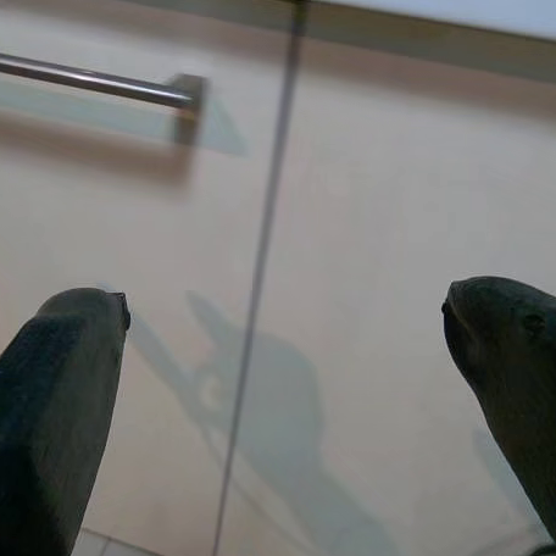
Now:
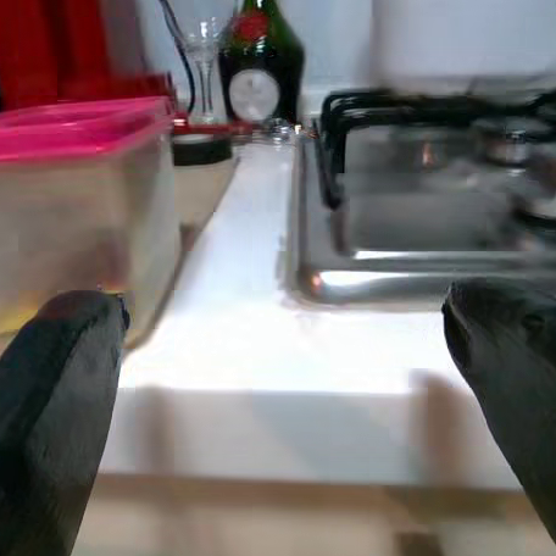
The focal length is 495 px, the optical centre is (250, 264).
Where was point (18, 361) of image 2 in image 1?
on the gripper
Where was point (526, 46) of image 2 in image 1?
out of view
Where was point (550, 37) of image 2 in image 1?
out of view
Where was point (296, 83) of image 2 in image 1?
out of view
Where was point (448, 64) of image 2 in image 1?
out of view
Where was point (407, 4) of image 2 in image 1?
out of view
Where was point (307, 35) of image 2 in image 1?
out of view
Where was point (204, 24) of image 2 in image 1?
out of view
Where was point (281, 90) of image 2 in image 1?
out of view
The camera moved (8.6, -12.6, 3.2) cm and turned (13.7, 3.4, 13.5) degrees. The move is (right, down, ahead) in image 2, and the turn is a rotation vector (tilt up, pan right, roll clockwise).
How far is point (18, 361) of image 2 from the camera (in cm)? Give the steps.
In image 1: it moves with the camera, so can't triangulate
Depth by eye ≈ 6.7 cm
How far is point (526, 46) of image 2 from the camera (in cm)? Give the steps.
In image 1: out of view, so can't triangulate
Depth by eye ≈ 41.4 cm
